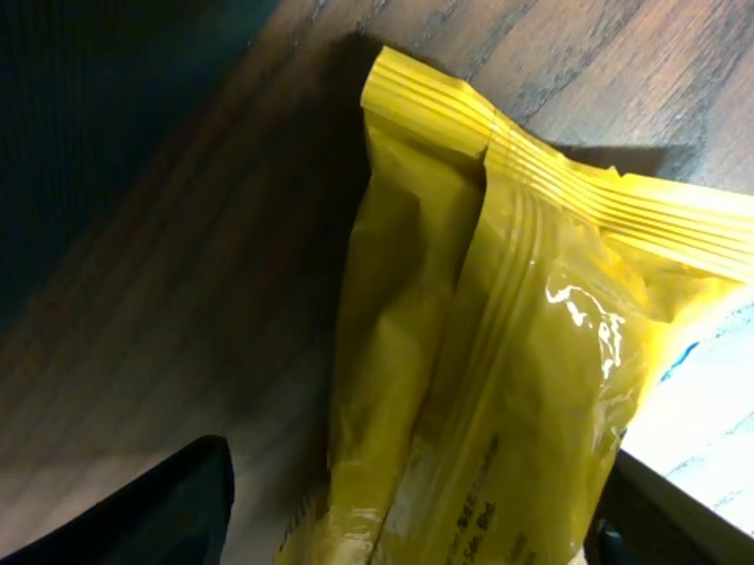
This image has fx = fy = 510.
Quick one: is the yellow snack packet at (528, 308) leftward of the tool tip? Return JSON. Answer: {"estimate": false}
